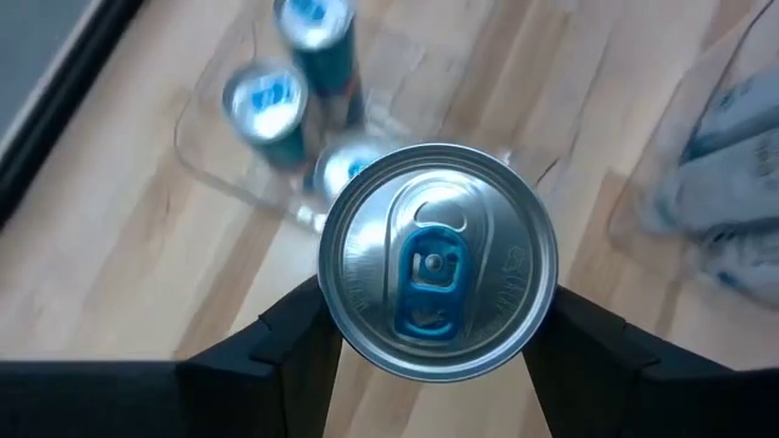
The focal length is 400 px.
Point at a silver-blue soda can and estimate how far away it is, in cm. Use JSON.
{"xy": [274, 117], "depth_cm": 23.1}
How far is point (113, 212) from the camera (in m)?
0.353
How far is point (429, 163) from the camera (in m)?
0.086
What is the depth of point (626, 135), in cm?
38.4
